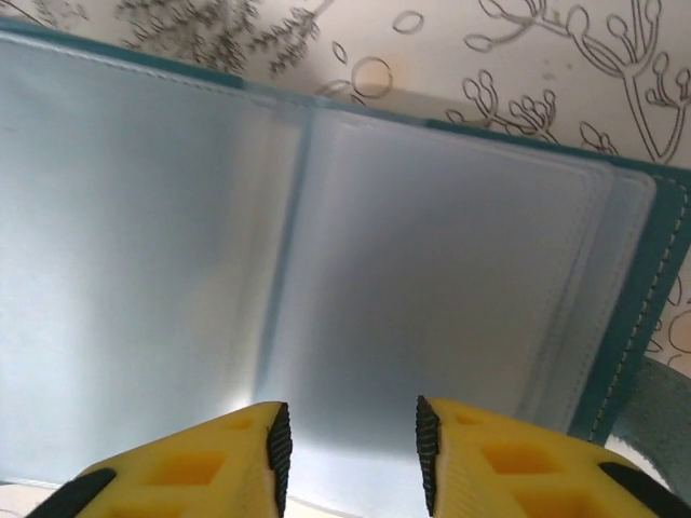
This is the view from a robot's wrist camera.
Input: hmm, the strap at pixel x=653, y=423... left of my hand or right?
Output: right
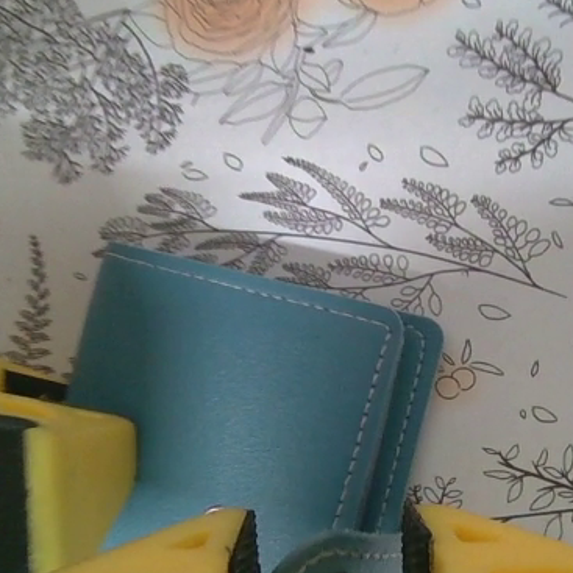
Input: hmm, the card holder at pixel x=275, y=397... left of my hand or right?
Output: left
